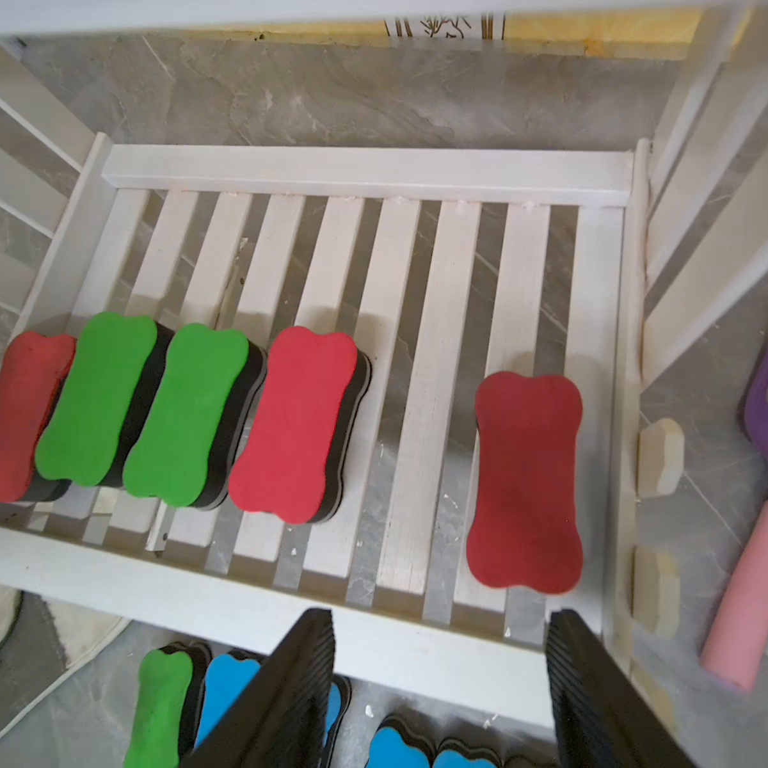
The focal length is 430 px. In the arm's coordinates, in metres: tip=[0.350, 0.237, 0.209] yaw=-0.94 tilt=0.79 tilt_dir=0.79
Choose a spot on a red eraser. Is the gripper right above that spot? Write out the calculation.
Red eraser: pixel (523, 542)
Going straight down, the gripper lands at: (463, 595)
Error right in the picture ≈ 0.022 m
Error up in the picture ≈ 0.018 m
Picture right, in the arm's axes = (cos(yaw), sin(yaw)) = (cos(-0.94), sin(-0.94)) = (0.590, -0.808)
Picture up, in the arm's axes = (-sin(yaw), cos(yaw)) = (0.808, 0.590)
Move = error right × picture right + error up × picture up = 0.022 × (0.590, -0.808) + 0.018 × (0.808, 0.590) = (0.028, -0.007) m
New position = tip + move = (0.350, 0.237) + (0.028, -0.007) = (0.378, 0.230) m
Distance to move = √(0.028² + (-0.007)²) = 0.029 m
Lined up (within 0.02 m)? 0.029 ≥ 0.02, so no
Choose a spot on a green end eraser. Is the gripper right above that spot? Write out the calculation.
Green end eraser: pixel (178, 468)
Going straight down, the gripper lands at: (463, 595)
Error right in the picture ≈ -0.112 m
Error up in the picture ≈ 0.041 m
Picture right, in the arm's axes = (cos(yaw), sin(yaw)) = (cos(-0.94), sin(-0.94)) = (0.590, -0.808)
Picture up, in the arm's axes = (-sin(yaw), cos(yaw)) = (0.808, 0.590)
Move = error right × picture right + error up × picture up = -0.112 × (0.590, -0.808) + 0.041 × (0.808, 0.590) = (-0.033, 0.115) m
New position = tip + move = (0.350, 0.237) + (-0.033, 0.115) = (0.317, 0.352) m
Distance to move = √((-0.033)² + 0.115²) = 0.120 m
Lined up (within 0.02 m)? 0.120 ≥ 0.02, so no
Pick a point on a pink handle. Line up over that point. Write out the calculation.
Pink handle: pixel (733, 651)
Going straight down, the gripper lands at: (463, 595)
Error right in the picture ≈ 0.137 m
Error up in the picture ≈ -0.034 m
Picture right, in the arm's axes = (cos(yaw), sin(yaw)) = (cos(-0.94), sin(-0.94)) = (0.590, -0.808)
Picture up, in the arm's axes = (-sin(yaw), cos(yaw)) = (0.808, 0.590)
Move = error right × picture right + error up × picture up = 0.137 × (0.590, -0.808) + (-0.034) × (0.808, 0.590) = (0.053, -0.131) m
New position = tip + move = (0.350, 0.237) + (0.053, -0.131) = (0.403, 0.106) m
Distance to move = √(0.053² + (-0.131)²) = 0.141 m
Lined up before the move (within 0.02 m)? 0.141 ≥ 0.02, so no
